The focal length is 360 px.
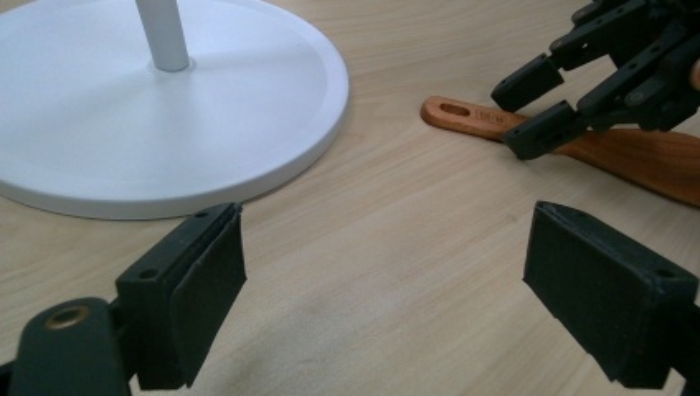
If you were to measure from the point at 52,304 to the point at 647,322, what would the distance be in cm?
17.1

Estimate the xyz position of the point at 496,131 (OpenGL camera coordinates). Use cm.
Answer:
(9.1, 4.2, -22.4)

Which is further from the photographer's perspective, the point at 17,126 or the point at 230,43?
the point at 230,43

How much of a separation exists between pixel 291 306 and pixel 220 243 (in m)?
0.067

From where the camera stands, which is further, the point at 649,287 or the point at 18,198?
the point at 18,198

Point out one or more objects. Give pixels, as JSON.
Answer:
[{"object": "handle", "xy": [580, 144]}]

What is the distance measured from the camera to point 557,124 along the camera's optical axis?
0.195 meters

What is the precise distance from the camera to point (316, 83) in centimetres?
21.9

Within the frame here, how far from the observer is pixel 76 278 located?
133 millimetres

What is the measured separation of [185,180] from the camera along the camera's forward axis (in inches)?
6.19

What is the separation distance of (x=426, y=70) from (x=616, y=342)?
24.1cm

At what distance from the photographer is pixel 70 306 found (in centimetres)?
6.2

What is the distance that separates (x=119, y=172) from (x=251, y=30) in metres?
0.143

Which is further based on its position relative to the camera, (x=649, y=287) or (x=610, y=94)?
(x=610, y=94)

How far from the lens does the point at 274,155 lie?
175 mm

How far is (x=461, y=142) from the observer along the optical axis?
22.3cm

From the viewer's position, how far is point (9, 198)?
15.0 cm

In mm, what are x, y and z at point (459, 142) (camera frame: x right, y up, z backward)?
(68, 35, -223)
